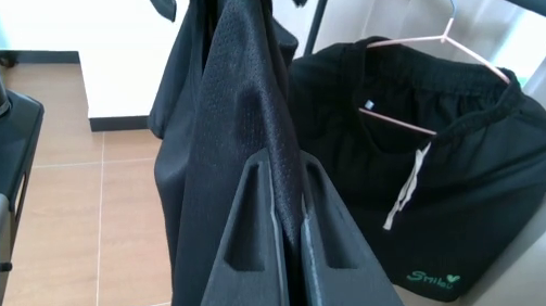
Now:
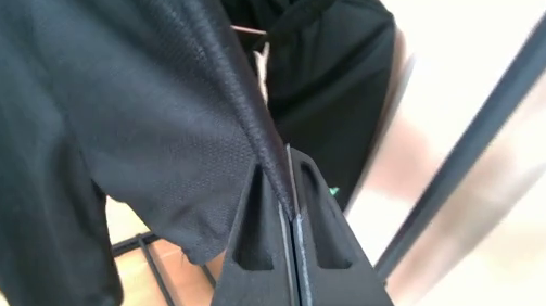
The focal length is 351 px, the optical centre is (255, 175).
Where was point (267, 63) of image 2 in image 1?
[424, 158]
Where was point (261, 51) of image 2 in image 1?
[422, 148]
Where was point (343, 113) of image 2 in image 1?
[487, 213]
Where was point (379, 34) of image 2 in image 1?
[545, 150]
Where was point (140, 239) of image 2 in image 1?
hidden
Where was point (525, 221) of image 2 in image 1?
out of view
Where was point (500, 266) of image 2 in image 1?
out of view
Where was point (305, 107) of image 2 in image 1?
[448, 201]
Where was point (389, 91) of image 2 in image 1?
[540, 201]
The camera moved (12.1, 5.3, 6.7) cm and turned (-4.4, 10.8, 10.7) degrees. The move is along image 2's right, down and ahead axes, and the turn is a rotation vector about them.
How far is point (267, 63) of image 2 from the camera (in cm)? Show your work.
In image 1: (424, 158)
Lens distortion: small
Without the rotation = (424, 158) rotated by (4.4, -10.8, -10.7) degrees = (342, 109)
Parallax in x = 342 - 267 = 75 px
Pixels from centre = 342 - 255 = 87 px
Depth = (focal length · move right - pixels from centre · move ahead) / parallax = (351 · 12.1 - 87 · 6.7) / 75 = (4247.1 - 582.9) / 75 = 3664.2 / 75 = 48.9 cm
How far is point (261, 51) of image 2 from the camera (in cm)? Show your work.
In image 1: (422, 148)
Lens distortion: small
Without the rotation = (422, 148) rotated by (4.4, -10.8, -10.7) degrees = (339, 100)
Parallax in x = 339 - 261 = 78 px
Pixels from centre = 339 - 255 = 84 px
Depth = (focal length · move right - pixels from centre · move ahead) / parallax = (351 · 12.1 - 84 · 6.7) / 78 = (4247.1 - 562.8) / 78 = 3684.3 / 78 = 47.2 cm
